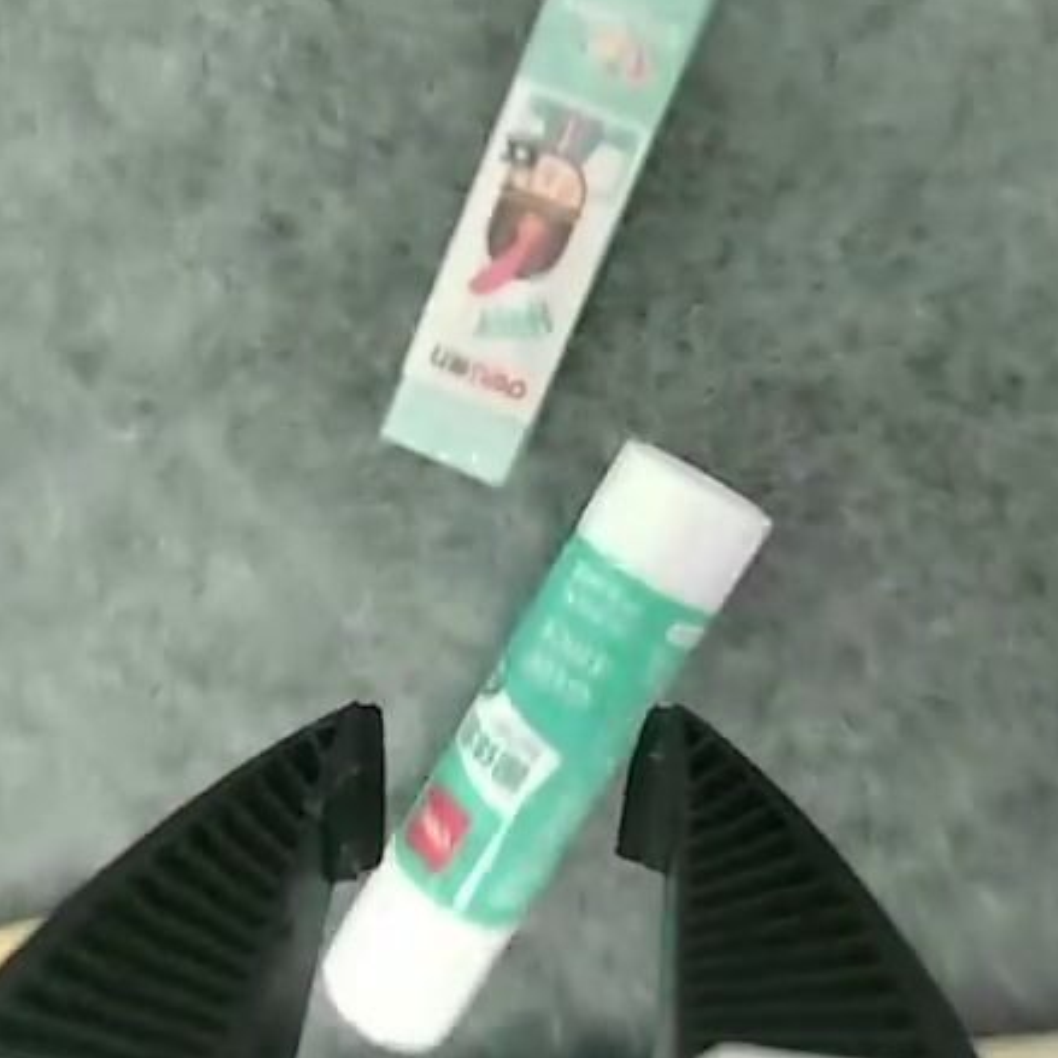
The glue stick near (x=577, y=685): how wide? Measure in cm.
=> 1.9
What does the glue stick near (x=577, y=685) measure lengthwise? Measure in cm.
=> 8.4
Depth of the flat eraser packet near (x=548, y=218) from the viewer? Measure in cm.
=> 12.4
